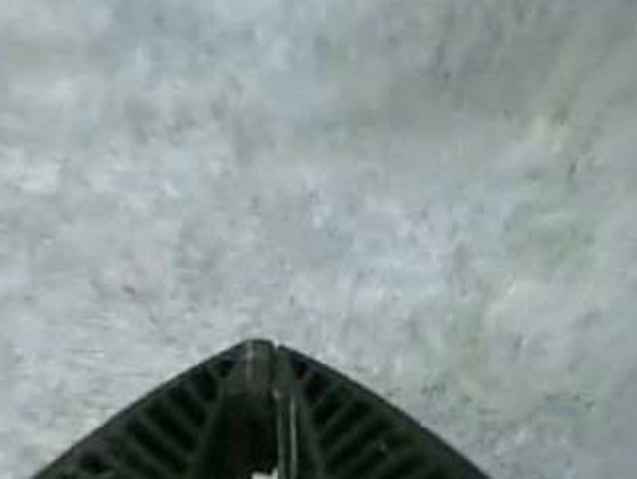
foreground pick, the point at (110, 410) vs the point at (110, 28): The point at (110, 28).
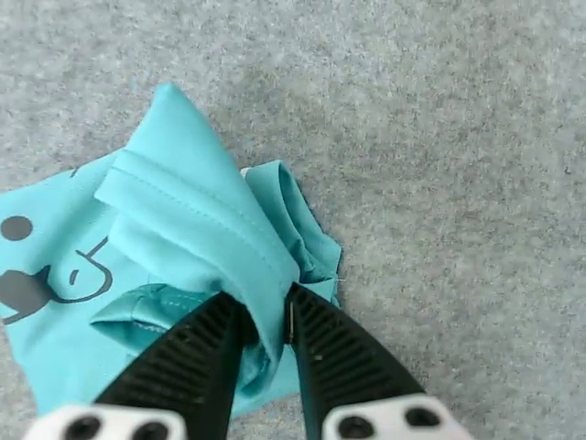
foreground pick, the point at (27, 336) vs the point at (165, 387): The point at (165, 387).
